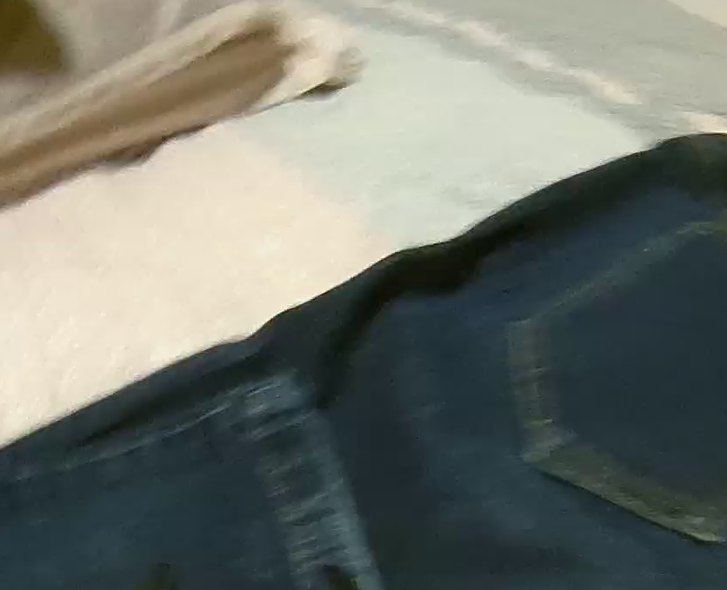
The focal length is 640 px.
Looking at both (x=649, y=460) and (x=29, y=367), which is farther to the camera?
(x=29, y=367)

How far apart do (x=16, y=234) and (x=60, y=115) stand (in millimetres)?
97

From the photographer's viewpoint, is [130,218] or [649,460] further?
[130,218]

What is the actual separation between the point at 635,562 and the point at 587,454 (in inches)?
1.73

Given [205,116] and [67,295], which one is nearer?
[67,295]

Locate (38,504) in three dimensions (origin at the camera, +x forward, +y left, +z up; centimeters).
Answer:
(17.5, 9.8, -6.2)

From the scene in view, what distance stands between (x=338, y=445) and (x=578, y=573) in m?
0.078

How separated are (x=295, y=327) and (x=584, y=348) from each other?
0.342 ft

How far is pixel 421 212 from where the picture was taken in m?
0.356

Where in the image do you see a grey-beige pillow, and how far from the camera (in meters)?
[37, 84], 0.407 meters

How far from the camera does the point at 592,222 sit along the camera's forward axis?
0.285m

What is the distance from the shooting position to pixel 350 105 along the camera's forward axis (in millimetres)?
470

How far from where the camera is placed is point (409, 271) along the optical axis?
0.860 feet

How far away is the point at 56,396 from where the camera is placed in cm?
27.1

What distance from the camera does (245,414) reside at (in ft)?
0.642

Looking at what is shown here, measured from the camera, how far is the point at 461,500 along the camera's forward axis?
16.7cm

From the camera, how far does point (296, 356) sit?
0.218 m

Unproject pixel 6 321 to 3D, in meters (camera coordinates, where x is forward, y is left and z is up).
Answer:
(0.313, 0.187, -0.008)
